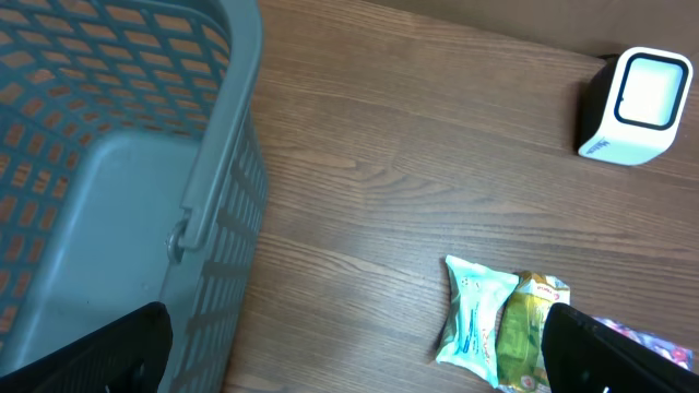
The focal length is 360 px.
Along the approach vector, what's the offset from the TCP to the snack pack located at (x=484, y=285)?
around 26 cm
From the wrist camera, does the snack pack located at (x=484, y=285) show up left or right of the gripper?
right
